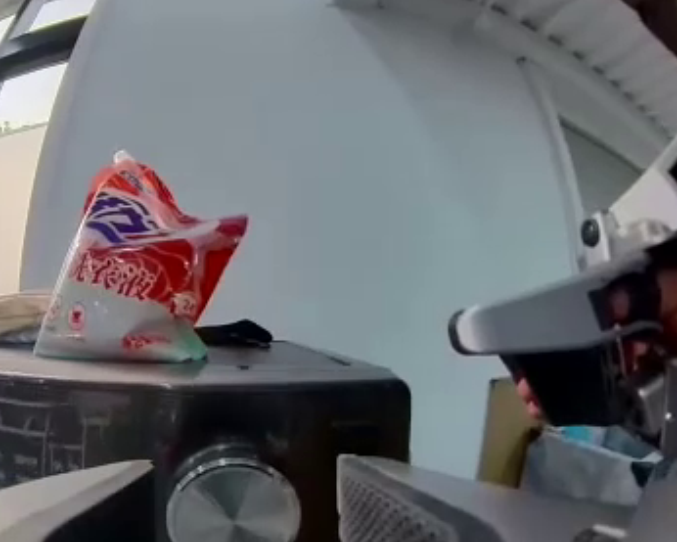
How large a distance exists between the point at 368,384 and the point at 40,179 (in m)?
1.291

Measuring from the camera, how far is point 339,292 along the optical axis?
0.959 metres

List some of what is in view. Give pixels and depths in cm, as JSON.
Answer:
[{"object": "round silver dial", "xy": [233, 511], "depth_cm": 9.8}]

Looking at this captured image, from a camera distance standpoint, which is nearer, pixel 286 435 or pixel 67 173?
pixel 286 435

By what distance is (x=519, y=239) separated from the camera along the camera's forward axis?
1265 millimetres

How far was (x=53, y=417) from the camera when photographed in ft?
0.300

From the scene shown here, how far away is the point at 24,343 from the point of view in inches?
9.19

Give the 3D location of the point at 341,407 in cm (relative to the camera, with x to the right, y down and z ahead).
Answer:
(0.4, 7.3, 15.0)

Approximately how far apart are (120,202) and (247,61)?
1.097m

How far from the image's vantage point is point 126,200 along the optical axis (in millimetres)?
268

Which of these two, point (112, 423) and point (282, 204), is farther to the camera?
point (282, 204)

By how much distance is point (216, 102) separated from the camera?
38.32 inches

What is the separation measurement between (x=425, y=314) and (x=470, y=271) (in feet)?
0.870

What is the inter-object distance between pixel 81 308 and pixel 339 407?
0.715 feet

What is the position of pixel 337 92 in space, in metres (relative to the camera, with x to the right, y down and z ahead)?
(0.024, -0.692, 1.121)

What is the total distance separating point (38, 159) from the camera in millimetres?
740

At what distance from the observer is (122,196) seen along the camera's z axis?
0.268 metres

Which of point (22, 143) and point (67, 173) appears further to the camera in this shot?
point (22, 143)
